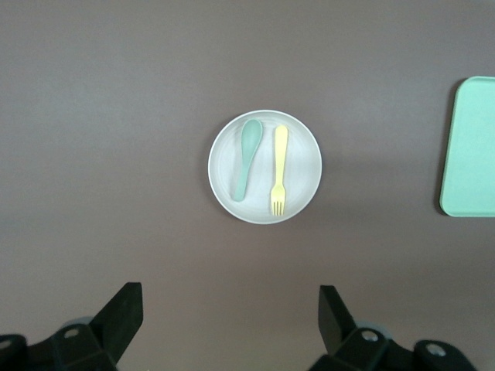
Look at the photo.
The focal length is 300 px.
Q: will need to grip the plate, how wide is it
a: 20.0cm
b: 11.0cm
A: a: 20.0cm
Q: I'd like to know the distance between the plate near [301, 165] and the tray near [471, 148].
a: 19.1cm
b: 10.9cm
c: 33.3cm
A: c: 33.3cm
